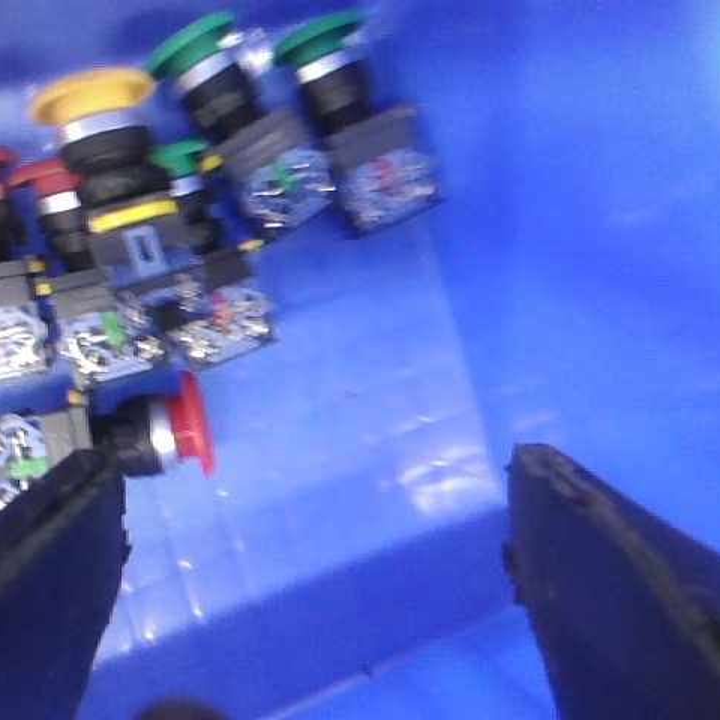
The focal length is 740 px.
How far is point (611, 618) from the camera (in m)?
0.087
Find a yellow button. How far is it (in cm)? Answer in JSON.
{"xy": [77, 96], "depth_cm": 21.5}
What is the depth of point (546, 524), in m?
0.103
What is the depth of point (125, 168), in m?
0.221
